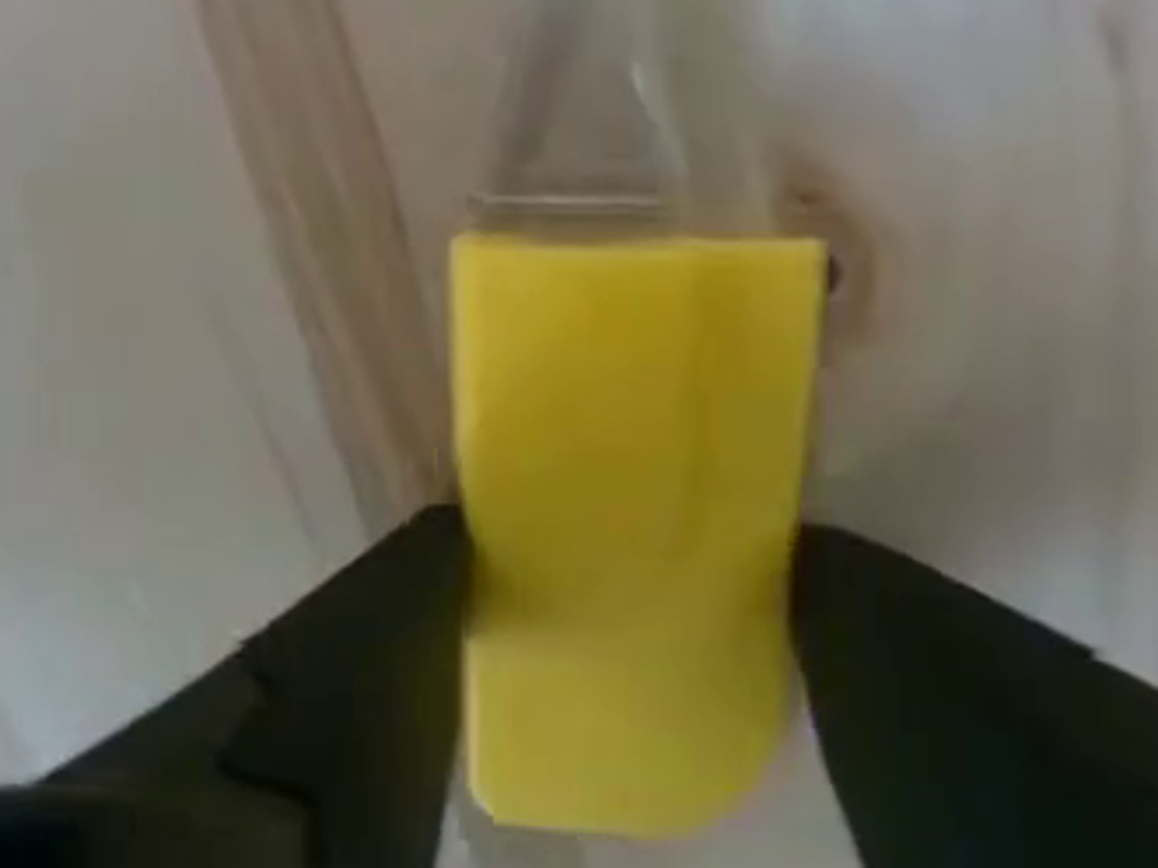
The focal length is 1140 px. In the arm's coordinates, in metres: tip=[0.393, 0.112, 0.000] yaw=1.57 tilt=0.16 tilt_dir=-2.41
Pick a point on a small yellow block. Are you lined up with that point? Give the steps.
Small yellow block: at (627, 460)
Where the gripper would land: (636, 559)
Offset right in the picture ≈ 0.000 m
Offset up in the picture ≈ 0.014 m
Picture right, in the arm's axes = (cos(yaw), sin(yaw)) = (cos(1.57), sin(1.57)) = (0.001, 1.000)
Picture up, in the arm's axes = (-sin(yaw), cos(yaw)) = (-1.000, 0.001)
Move = offset right × picture right + offset up × picture up = 0.000 × (0.001, 1.000) + 0.014 × (-1.000, 0.001) = (-0.014, 0.000) m
New position = tip + move = (0.393, 0.112) + (-0.014, 0.000) = (0.379, 0.112) m
Distance to move = √((-0.014)² + 0.000²) = 0.014 m
Lined up (within 0.02 m)? 0.014 < 0.02, so yes
